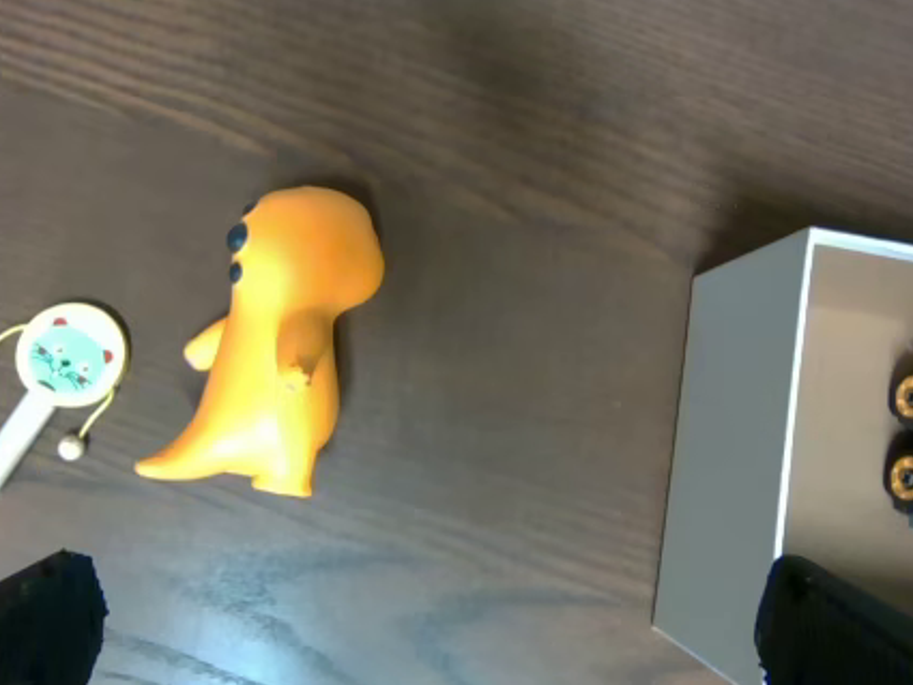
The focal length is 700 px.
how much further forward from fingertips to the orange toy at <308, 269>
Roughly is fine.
0.21 m.
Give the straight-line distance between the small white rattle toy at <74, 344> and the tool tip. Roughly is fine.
0.29 m.
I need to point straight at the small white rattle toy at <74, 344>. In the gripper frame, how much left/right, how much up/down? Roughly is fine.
0.17 m to the left / 0.07 m down.
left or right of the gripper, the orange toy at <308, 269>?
Left.
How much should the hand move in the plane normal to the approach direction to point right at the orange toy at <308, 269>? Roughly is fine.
0.05 m to the left / 0.03 m down.
